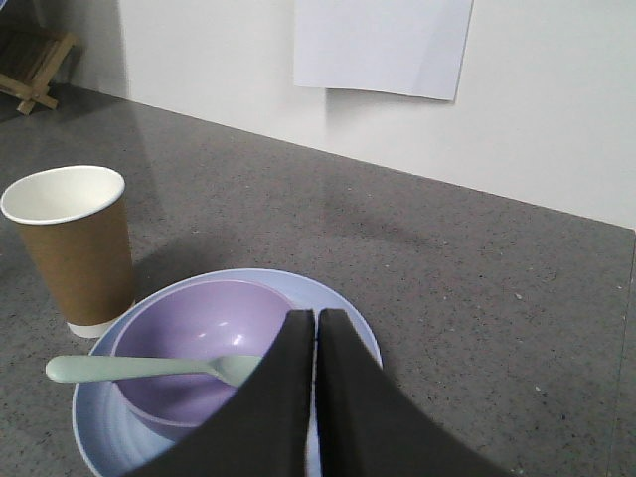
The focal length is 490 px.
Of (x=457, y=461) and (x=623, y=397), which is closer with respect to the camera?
(x=457, y=461)

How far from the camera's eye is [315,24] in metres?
0.610

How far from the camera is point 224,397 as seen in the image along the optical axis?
1.252ft

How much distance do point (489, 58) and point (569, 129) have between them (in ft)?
0.407

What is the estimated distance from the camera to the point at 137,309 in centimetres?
42.7

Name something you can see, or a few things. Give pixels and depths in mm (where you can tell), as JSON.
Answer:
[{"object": "bowl", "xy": [188, 342], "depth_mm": 413}, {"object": "wooden stand", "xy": [30, 65], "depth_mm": 907}, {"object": "plate", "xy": [357, 325]}]

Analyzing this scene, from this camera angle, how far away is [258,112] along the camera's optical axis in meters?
0.808

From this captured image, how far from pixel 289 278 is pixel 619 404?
28.5 centimetres

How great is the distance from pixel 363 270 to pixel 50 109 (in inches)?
28.23

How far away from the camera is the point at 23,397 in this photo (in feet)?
1.270

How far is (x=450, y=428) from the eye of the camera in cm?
36.4

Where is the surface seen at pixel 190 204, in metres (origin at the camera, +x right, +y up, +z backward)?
(-0.161, 0.023, -0.634)

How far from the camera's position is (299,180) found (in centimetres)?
68.7

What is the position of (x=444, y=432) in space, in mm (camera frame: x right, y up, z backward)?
(18, -30, -70)

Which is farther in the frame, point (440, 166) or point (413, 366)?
point (440, 166)

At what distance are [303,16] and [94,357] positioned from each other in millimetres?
461

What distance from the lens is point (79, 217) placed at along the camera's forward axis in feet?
1.180

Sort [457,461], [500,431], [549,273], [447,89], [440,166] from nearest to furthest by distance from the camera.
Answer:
[457,461], [500,431], [549,273], [447,89], [440,166]
